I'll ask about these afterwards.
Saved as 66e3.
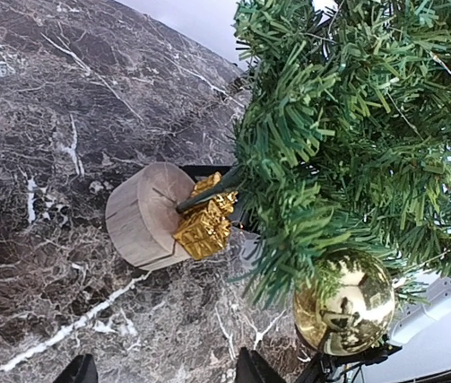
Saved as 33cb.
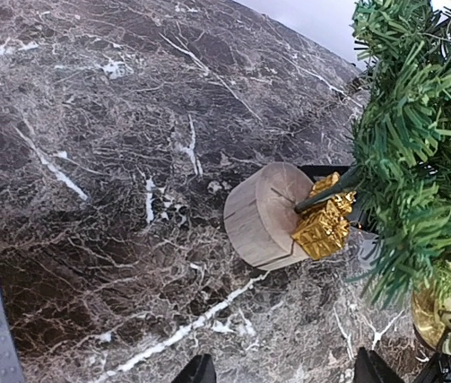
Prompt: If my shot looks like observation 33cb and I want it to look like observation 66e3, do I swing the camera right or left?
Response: right

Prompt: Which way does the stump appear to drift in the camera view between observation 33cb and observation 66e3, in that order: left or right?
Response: left

